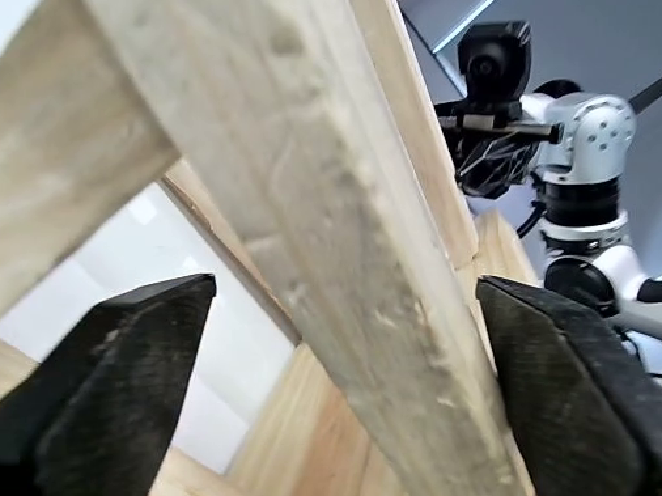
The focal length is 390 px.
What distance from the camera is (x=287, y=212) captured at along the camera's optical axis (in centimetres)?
6.3

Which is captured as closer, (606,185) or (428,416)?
(428,416)

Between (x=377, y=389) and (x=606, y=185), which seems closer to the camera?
(x=377, y=389)

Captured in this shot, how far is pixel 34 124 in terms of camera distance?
80mm

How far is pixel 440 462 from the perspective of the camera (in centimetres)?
7.5

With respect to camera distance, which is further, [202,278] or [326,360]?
[202,278]

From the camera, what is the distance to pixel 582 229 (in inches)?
14.12

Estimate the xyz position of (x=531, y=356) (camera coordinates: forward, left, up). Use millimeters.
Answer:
(70, -36, -20)

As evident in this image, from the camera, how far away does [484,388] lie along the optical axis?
0.231 feet

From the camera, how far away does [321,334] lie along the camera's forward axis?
0.069 meters

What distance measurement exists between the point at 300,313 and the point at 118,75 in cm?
4.9

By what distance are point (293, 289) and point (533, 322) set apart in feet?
0.144

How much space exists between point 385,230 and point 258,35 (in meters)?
0.032

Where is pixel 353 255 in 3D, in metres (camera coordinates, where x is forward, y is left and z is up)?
(0.063, -0.004, -0.001)

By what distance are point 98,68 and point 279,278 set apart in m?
0.045

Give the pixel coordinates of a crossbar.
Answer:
[28,211]

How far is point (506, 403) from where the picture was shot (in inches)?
2.99

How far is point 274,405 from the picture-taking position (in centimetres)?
24.4
